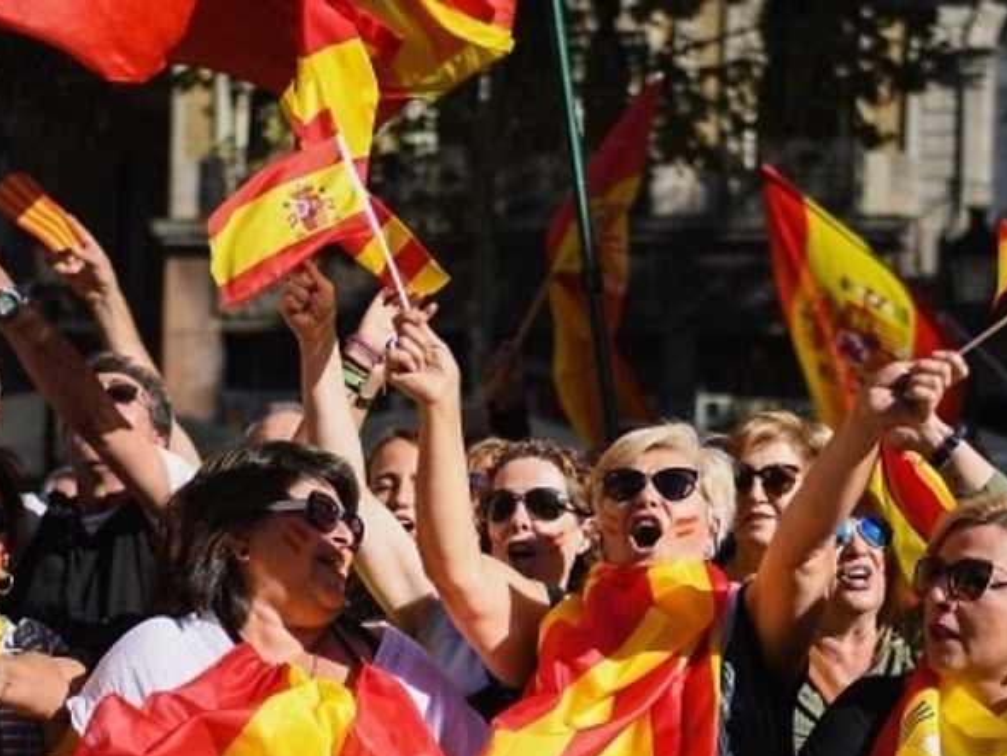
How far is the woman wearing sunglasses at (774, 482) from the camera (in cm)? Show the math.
Endpoints: (813, 420), (728, 574)
Physical size: about 35.6 cm
Apparent size = sqrt((813 - 728)^2 + (574 - 420)^2) = 176 px
Focal length: about 2960 px
Distance from the camera = focal length * physical size / apparent size = 2960 * 35.6 / 176 = 598.7 cm
